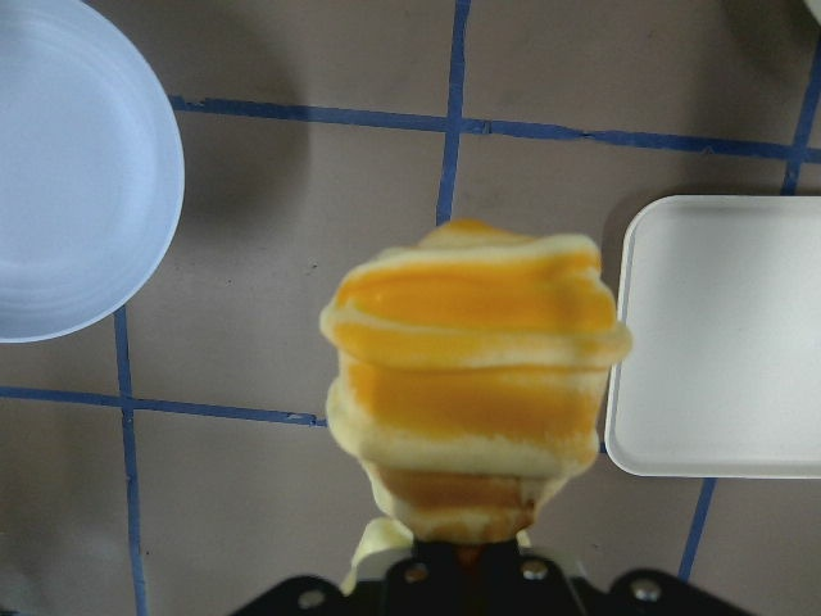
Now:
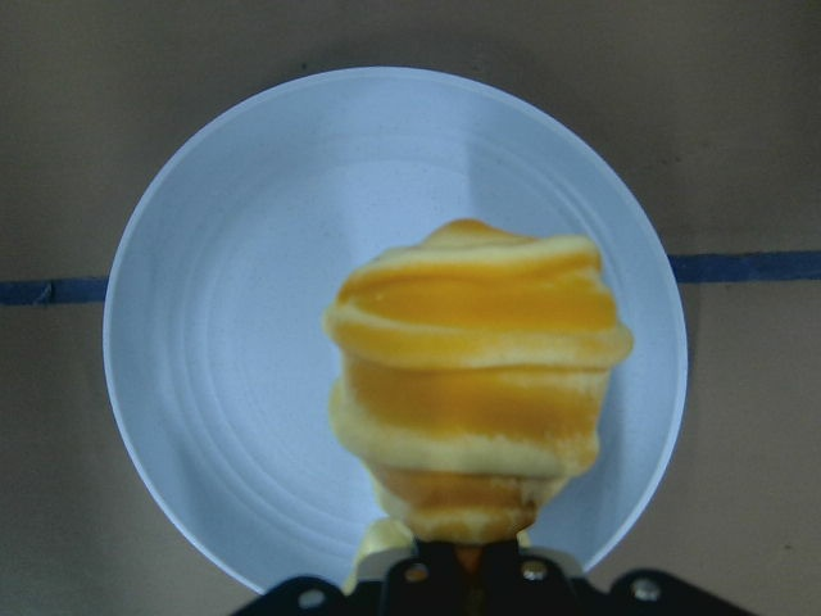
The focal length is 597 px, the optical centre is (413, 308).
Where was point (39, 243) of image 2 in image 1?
out of view
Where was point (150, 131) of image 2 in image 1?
out of view
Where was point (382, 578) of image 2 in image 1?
on the gripper
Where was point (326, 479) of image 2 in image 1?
[77, 208]
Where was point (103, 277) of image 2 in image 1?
out of view
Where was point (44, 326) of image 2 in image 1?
out of view
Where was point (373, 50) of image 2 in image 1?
out of view
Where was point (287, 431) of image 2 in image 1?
[56, 179]
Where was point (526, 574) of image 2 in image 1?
on the gripper
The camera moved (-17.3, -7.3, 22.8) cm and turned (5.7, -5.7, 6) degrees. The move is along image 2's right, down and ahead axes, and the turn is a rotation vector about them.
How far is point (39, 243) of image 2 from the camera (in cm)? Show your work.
In image 1: out of view, so can't triangulate
Estimated depth ≈ 23.7 cm
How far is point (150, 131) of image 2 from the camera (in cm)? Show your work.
In image 1: out of view, so can't triangulate
Estimated depth ≈ 22.2 cm
